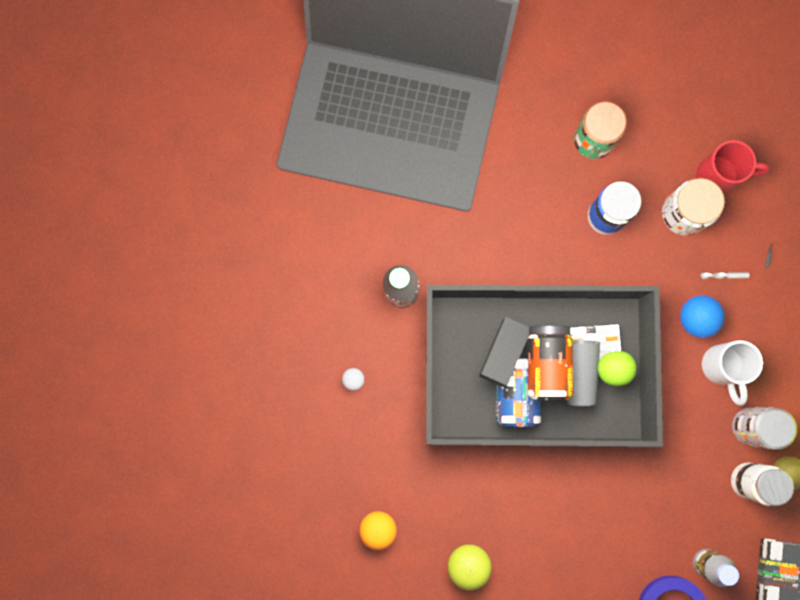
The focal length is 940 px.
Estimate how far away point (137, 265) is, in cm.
169.0
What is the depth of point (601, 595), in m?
1.605
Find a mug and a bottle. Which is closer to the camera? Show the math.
Mug: at (730, 166), depth ~ 167.7 cm
Bottle: at (401, 286), depth ~ 149.2 cm
Depths: 149.2 < 167.7
Answer: bottle
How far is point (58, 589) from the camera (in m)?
1.630
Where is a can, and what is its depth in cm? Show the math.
Pixel: (764, 427)
Endpoints: (764, 408), (764, 447)
Size in pixels = 447 - 408 = 39 px
True size ~ 6.2 cm
Distance from the camera = focal length * true size / size in pixels = 940 * 6.2 / 39 = 149.4 cm
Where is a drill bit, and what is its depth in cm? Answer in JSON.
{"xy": [726, 275], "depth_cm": 165.0}
